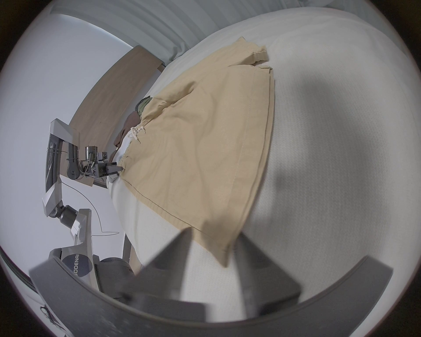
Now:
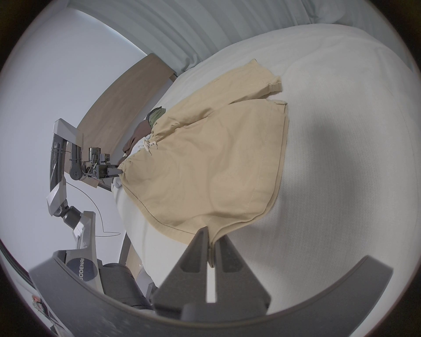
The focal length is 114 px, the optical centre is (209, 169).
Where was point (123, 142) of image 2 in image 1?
[114, 136]
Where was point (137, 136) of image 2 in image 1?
[127, 127]
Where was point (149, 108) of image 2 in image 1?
[138, 100]
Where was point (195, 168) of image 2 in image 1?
[181, 142]
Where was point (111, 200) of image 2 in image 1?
[106, 196]
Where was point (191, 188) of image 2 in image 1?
[177, 162]
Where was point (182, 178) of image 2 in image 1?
[168, 155]
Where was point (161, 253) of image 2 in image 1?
[152, 239]
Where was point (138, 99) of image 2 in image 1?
[126, 92]
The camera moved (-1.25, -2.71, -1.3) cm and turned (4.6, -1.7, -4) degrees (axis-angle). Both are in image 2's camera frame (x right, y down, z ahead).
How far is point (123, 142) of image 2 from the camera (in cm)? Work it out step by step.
Same point in image 1: (114, 136)
Lens distortion: too large to triangulate
Estimated depth ≈ 84.3 cm
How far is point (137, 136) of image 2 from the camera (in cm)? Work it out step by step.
Same point in image 1: (127, 127)
Lens distortion: too large to triangulate
Estimated depth ≈ 51.0 cm
